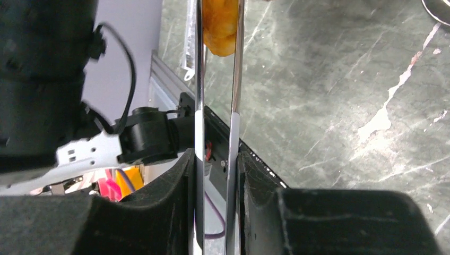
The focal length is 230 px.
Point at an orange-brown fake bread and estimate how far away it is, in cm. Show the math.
Position in the image: (220, 26)
Edges: (202, 28), (236, 28)
Size in the image = 236 − 202 = 34 px
True size ≈ 2.2 cm
Distance from the camera = focal length × true size / size in the image = 230 × 2.2 / 34 = 14.9 cm
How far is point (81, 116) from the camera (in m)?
0.155
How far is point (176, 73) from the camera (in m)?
0.509
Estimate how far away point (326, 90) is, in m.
0.238
